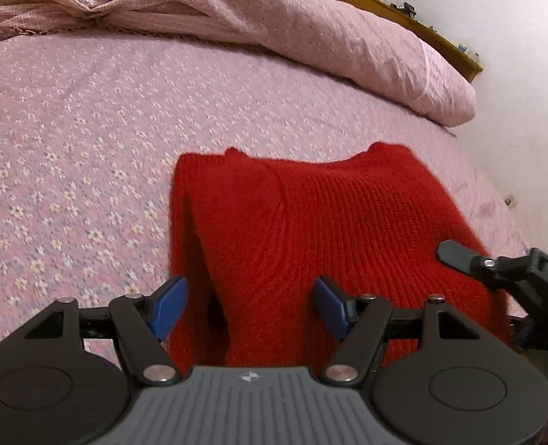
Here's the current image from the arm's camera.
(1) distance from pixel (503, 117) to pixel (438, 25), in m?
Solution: about 1.024 m
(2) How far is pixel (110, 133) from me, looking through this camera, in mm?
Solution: about 270 mm
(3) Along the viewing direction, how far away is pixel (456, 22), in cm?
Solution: about 171.1 cm
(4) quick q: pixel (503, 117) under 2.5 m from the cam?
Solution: yes
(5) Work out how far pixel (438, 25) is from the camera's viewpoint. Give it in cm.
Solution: about 187.4 cm
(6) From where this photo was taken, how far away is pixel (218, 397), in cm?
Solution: about 5.4 cm
